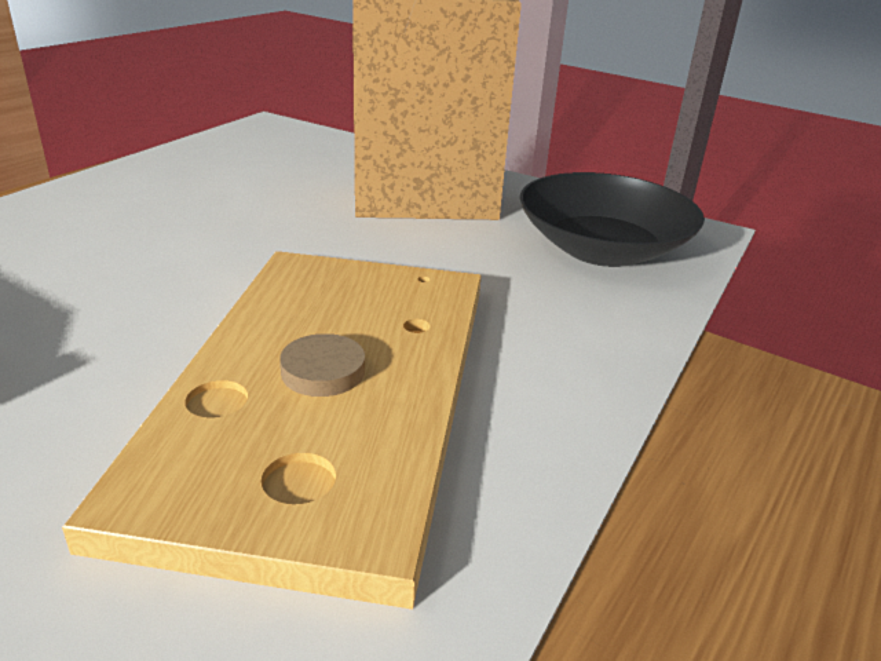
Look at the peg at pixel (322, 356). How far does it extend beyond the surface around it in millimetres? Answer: about 8 millimetres
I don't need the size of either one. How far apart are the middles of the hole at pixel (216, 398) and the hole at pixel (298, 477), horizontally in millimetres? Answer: about 56 millimetres
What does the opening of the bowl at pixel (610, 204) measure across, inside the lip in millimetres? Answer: about 103 millimetres
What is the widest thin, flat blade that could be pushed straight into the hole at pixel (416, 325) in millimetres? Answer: about 12 millimetres
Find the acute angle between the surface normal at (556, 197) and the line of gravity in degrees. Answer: about 46°
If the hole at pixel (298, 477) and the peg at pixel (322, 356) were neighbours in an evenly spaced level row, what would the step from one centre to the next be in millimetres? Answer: about 62 millimetres
